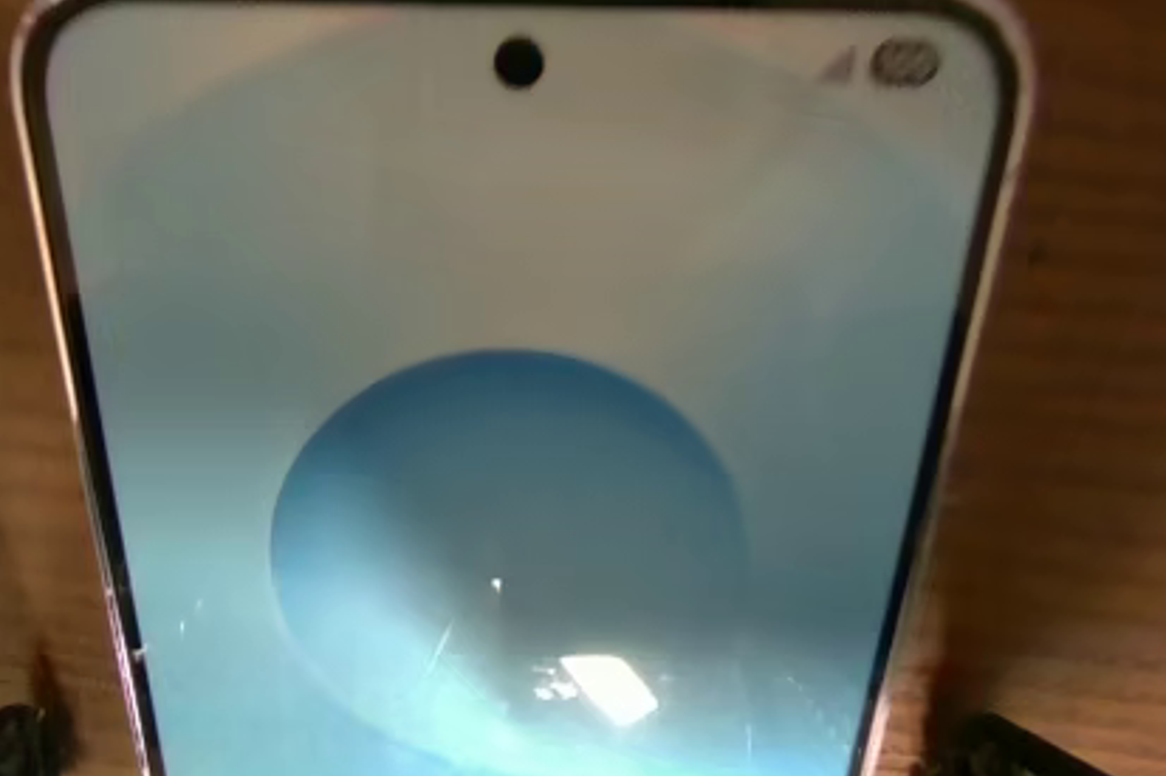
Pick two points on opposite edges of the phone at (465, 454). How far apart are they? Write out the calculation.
True span ≈ 7.1 cm
Opposite edges: (83, 454), (941, 454)
Apparent span = 941 − 83 = 858 px
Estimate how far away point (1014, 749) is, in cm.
8.8
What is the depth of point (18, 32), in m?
0.068
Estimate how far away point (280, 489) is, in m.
0.076
